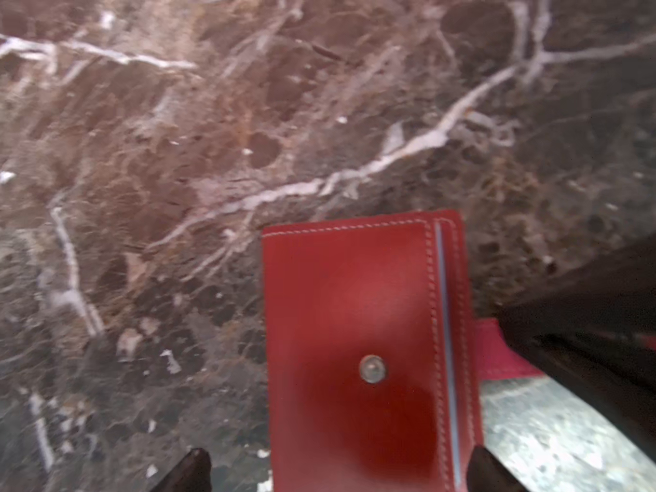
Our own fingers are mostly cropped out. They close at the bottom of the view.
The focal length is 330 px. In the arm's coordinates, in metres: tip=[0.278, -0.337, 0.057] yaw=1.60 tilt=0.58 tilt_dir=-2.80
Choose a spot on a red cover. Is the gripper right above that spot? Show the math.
Red cover: pixel (365, 282)
Spot straight below the gripper: (349, 434)
Offset right in the picture ≈ 0.008 m
Offset up in the picture ≈ 0.052 m
Picture right, in the arm's axes = (cos(yaw), sin(yaw)) = (cos(1.60), sin(1.60)) = (-0.029, 1.000)
Picture up, in the arm's axes = (-sin(yaw), cos(yaw)) = (-1.000, -0.029)
Move = offset right × picture right + offset up × picture up = 0.008 × (-0.029, 1.000) + 0.052 × (-1.000, -0.029) = (-0.052, 0.006) m
New position = tip + move = (0.278, -0.337) + (-0.052, 0.006) = (0.226, -0.331) m
Length of the move = √((-0.052)² + 0.006²) = 0.052 m
Lined up (within 0.02 m)? 0.052 ≥ 0.02, so no
